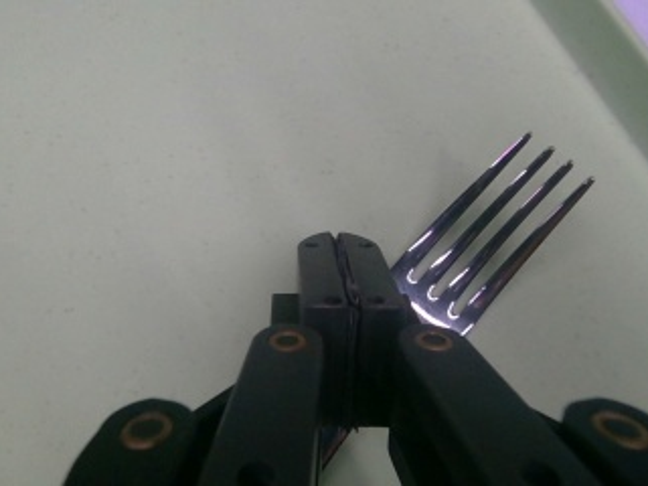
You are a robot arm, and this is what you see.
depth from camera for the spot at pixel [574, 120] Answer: 12.7 cm.
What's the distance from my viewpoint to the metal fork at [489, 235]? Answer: 12.0 cm.
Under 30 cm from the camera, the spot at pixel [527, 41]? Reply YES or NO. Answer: YES.
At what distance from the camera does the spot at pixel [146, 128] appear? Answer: 12.2 cm.
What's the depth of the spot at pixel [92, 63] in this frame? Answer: 12.6 cm.
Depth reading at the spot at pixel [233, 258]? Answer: 11.5 cm.
